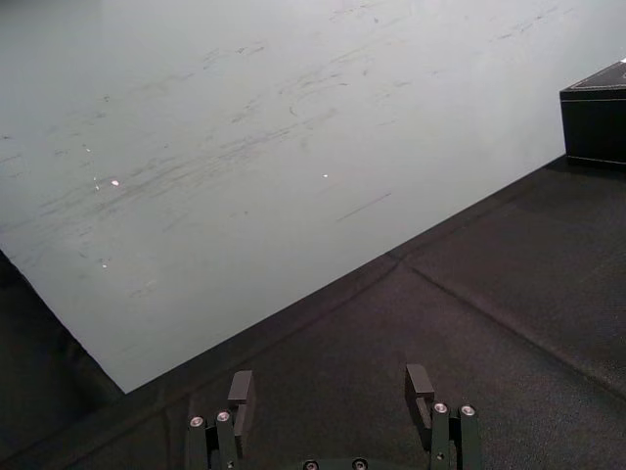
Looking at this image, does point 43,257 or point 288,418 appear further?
point 43,257

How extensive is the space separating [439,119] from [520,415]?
0.535 meters

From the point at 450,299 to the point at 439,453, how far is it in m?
0.342

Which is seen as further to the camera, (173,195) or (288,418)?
(173,195)

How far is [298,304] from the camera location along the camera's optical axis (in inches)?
23.10

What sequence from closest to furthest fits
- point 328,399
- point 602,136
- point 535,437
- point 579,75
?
point 535,437 → point 328,399 → point 602,136 → point 579,75

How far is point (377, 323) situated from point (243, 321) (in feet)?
1.029

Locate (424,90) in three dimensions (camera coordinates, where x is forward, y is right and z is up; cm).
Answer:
(66.3, 18.6, 24.8)

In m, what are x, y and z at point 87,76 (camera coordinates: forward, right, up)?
(0.588, -0.350, 0.242)

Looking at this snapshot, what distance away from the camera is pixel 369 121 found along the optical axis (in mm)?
653

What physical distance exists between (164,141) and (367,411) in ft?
1.621

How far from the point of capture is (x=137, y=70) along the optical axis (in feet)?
1.936

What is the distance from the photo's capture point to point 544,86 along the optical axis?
2.412ft

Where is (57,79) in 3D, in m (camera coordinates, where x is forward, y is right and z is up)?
(0.588, -0.397, 0.238)

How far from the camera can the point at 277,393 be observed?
17.03 inches

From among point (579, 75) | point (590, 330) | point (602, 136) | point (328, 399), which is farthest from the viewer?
point (579, 75)

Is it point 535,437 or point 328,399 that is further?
point 328,399

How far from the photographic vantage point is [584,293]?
13.72 inches

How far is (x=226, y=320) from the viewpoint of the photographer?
695mm

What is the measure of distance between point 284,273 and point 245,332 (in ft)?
0.477

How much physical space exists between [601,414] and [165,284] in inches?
24.06

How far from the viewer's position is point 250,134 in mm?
623

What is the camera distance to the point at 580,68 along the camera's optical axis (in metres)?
0.748
